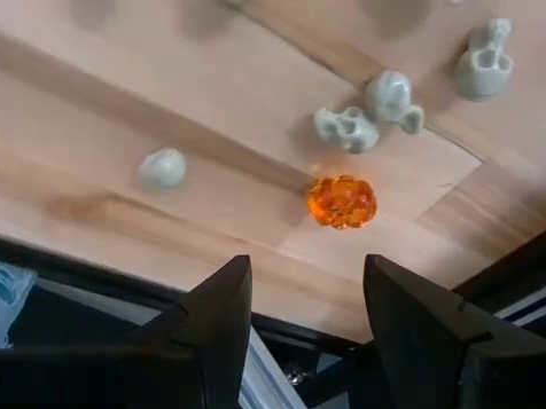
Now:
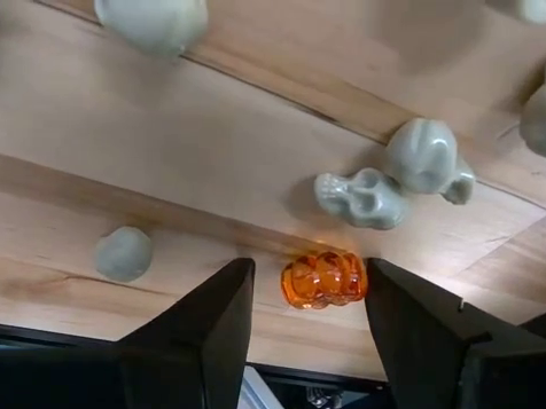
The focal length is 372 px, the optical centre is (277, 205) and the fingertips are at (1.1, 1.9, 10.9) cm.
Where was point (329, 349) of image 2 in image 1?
[316, 299]
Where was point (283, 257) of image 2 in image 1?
[284, 188]
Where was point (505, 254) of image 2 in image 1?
[453, 202]
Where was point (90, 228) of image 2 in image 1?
[139, 146]
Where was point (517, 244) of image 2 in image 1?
[463, 193]
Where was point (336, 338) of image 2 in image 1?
[323, 286]
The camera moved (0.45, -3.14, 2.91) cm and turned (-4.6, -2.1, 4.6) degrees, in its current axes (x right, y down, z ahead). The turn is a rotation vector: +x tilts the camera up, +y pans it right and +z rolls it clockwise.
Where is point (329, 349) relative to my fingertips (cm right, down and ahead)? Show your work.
In image 1: (316, 299)
Lens distortion: small
Without the rotation = (316, 299) rotated by (4.6, 2.1, -4.6) degrees = (335, 264)
Disparity in y = 264 - 349 = -85 px
Pixels from centre = 264 - 205 = 59 px
Depth = (focal length * move down - pixels from centre * move ahead) / disparity = (372 * (-3.14) - 59 * 2.91) / (-85) = (-1168.08 - 171.69) / (-85) = -1339.77 / (-85) = 15.8 cm
Right of the camera = (x - centre x) * depth / focal length = (329 - 277) * 15.8 / 372 = 2.2 cm
Down from the camera = (y - centre y) * depth / focal length = (349 - 205) * 15.8 / 372 = 6.1 cm
From the fingertips = (right, down, depth) - fingertips = (2.2, 6.1, 15.8) - (1.1, 1.9, 10.9) = (1.1, 4.2, 4.9) cm
If I closed now, would that point be between the fingertips? no
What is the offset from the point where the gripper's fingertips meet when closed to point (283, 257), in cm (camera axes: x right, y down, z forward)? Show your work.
In image 1: (284, 188)
Lens distortion: small
Without the rotation = (284, 188) rotated by (4.6, 2.1, -4.6) degrees = (295, 157)
Disparity in y = 157 - 257 = -100 px
Pixels from centre = 157 - 205 = -48 px
Depth = (focal length * move down - pixels from centre * move ahead) / disparity = (372 * (-3.14) - (-48) * 2.91) / (-100) = (-1168.08 - (-139.68)) / (-100) = -1028.4 / (-100) = 10.3 cm
Right of the camera = (x - centre x) * depth / focal length = (283 - 277) * 10.3 / 372 = 0.2 cm
Down from the camera = (y - centre y) * depth / focal length = (257 - 205) * 10.3 / 372 = 1.4 cm
From the fingertips = (right, down, depth) - fingertips = (0.2, 1.4, 10.3) - (1.1, 1.9, 10.9) = (-0.9, -0.5, -0.6) cm
If I closed now, would that point be between the fingertips? yes
